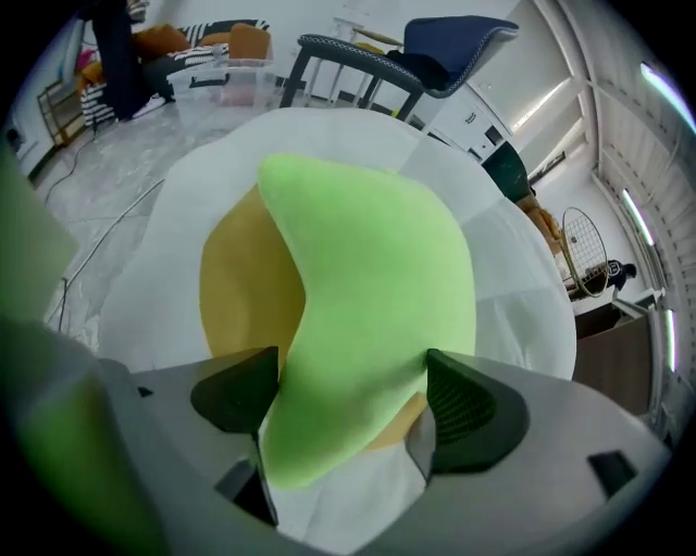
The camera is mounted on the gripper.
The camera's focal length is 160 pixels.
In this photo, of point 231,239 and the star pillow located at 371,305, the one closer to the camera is the star pillow located at 371,305.
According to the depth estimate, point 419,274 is 101 millimeters from the camera.
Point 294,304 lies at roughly 155 millimeters from the camera.
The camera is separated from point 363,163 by 284 millimeters.
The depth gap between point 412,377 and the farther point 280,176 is 30 millimeters.
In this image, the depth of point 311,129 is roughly 251 millimeters.
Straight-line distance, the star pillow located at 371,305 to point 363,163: 301 millimeters.
